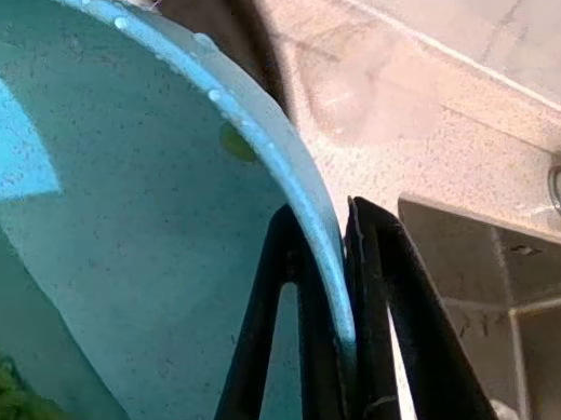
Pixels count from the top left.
Estimate depth: the spot at pixel (232,306). Answer: Estimated at 15.0 centimeters.
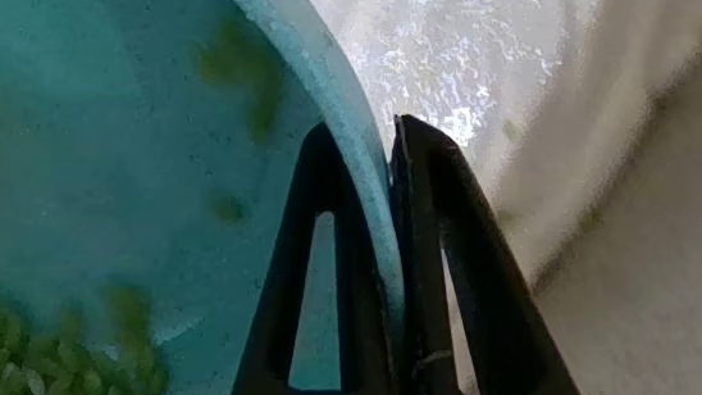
Estimate depth: the spot at pixel (612,159). Answer: Estimated at 39.4 centimeters.
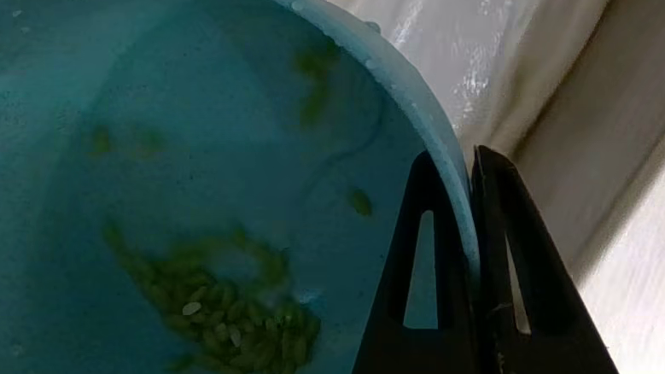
Estimate depth: the bowl @ (118,220). Answer: Estimated at 15.8 centimeters.
